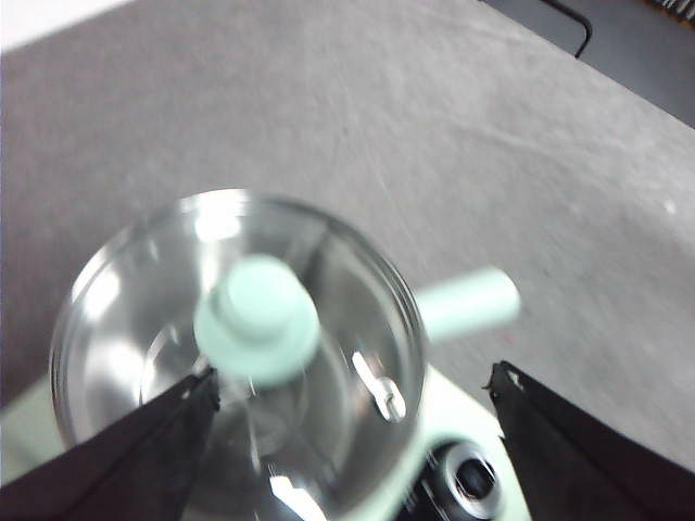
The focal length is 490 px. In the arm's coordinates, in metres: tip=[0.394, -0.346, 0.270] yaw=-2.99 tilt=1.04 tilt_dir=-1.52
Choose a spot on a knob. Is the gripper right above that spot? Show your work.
Knob: at (257, 319)
Going straight down, the gripper lands at: (322, 480)
Error right in the picture ≈ -0.031 m
Error up in the picture ≈ 0.043 m
Picture right, in the arm's axes = (cos(yaw), sin(yaw)) = (cos(-2.99), sin(-2.99)) = (-0.989, -0.151)
Picture up, in the arm's axes = (-sin(yaw), cos(yaw)) = (0.151, -0.989)
Move = error right · picture right + error up · picture up = -0.031 · (-0.989, -0.151) + 0.043 · (0.151, -0.989) = (0.037, -0.038) m
Goal = tip + move = (0.394, -0.346) + (0.037, -0.038) = (0.431, -0.384) m
Distance to move = √(0.037² + (-0.038)²) = 0.053 m
Lined up (within 0.02 m)? 0.053 ≥ 0.02, so no
